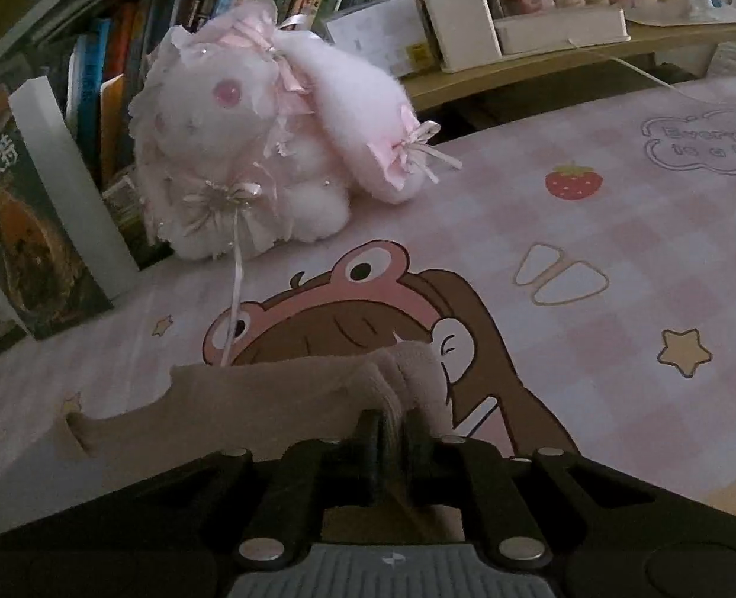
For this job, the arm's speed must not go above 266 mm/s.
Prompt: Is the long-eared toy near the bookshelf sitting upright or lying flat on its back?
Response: It is sitting upright.

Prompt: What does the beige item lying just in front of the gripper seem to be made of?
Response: It seems to be made of soft fabric.

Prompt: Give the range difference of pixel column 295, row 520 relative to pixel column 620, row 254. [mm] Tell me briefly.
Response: -139 millimeters.

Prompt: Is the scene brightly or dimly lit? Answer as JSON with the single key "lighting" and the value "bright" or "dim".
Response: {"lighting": "dim"}

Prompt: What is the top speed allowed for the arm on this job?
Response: 266 mm/s

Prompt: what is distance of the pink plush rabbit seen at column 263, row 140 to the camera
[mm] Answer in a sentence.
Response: Its depth is about 255 millimeters.

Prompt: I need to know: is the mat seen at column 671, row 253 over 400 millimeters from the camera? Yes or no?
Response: no

